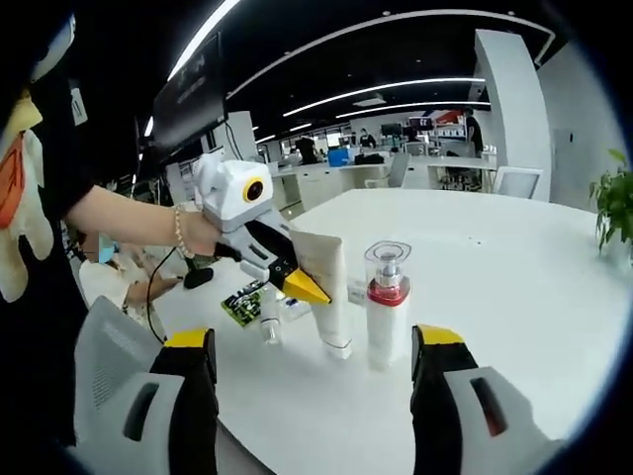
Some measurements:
Seen from the camera, of the green packet near [243, 304] and the white tube near [329, 292] the further one is the green packet.
Measured from the camera, pixel [330, 265] is 193 millimeters away.
Along the camera's viewing axis, pixel [287, 293] is 210 millimeters out.
